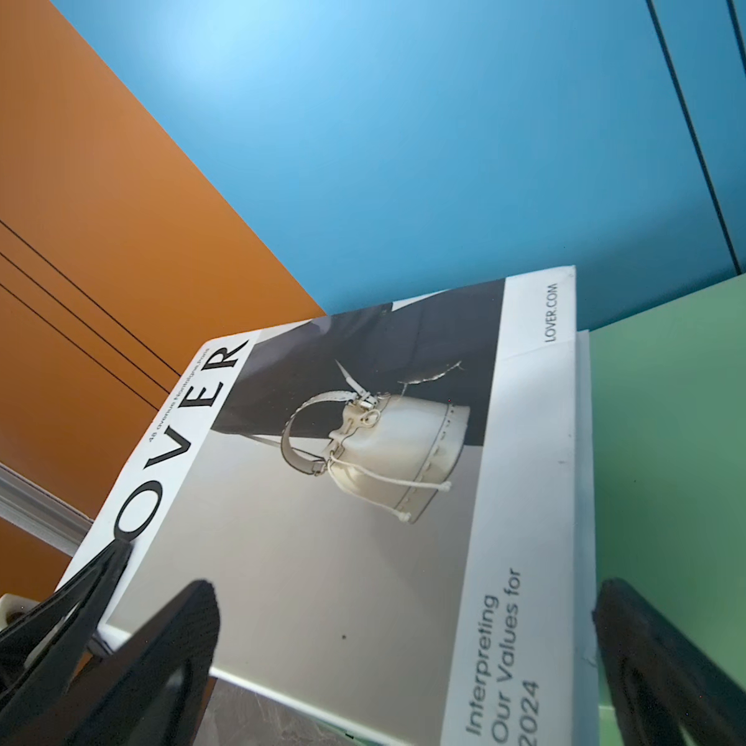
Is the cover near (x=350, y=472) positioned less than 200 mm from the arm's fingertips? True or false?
true
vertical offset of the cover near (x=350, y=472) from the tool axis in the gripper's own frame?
31 mm down
